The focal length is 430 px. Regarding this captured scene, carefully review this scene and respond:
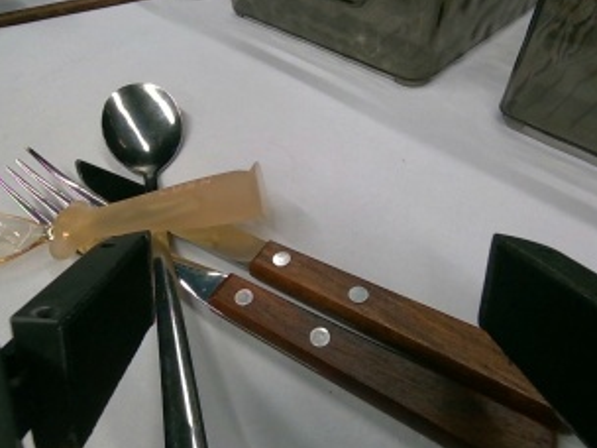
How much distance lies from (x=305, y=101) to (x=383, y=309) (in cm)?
12.3

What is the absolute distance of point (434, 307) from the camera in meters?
0.135

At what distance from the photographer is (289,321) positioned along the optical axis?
124 mm

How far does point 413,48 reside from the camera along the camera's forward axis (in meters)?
0.199

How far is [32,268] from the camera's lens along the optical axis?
0.503ft

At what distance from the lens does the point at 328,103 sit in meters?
0.208

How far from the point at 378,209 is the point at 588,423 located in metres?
0.101

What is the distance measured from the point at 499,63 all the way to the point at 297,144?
4.54 inches

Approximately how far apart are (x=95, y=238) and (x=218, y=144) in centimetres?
7.1

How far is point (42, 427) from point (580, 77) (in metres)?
0.188

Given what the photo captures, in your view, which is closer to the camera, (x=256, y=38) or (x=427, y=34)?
(x=427, y=34)

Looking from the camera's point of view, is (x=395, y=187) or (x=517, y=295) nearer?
(x=517, y=295)

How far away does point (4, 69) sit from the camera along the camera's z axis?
0.256 m

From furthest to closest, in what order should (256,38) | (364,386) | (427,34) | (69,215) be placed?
(256,38), (427,34), (69,215), (364,386)

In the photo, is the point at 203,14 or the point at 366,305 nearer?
the point at 366,305

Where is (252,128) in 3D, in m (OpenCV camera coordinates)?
(-0.022, -0.045, 0.199)

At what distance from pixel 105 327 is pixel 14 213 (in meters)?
0.139

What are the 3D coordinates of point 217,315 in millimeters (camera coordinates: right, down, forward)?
(-26, 29, 136)

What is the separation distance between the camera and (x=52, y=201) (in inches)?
6.90

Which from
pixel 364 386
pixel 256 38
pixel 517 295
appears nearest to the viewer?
pixel 517 295

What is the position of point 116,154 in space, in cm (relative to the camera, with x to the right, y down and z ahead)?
(-8.1, -3.1, 18.5)

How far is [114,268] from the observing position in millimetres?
73

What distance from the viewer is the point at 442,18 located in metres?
0.192
